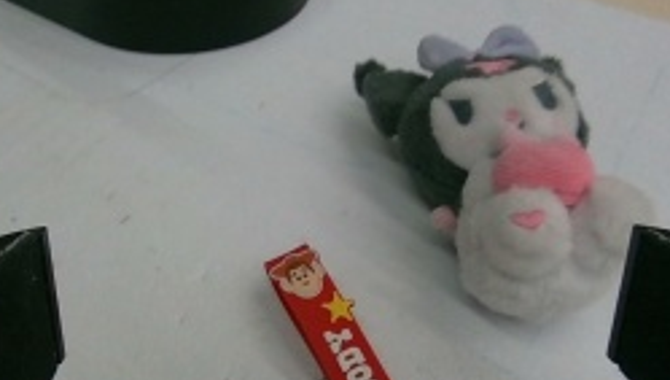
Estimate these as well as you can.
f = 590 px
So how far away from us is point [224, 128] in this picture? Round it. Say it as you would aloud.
twenty-six centimetres
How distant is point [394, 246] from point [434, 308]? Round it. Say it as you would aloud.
three centimetres
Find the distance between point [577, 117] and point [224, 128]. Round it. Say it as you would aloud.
fourteen centimetres
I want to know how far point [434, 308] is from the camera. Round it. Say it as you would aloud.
twenty centimetres
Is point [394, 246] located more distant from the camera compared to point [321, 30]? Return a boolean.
false
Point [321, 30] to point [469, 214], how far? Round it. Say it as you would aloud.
seventeen centimetres
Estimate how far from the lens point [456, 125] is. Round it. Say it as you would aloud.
twenty centimetres
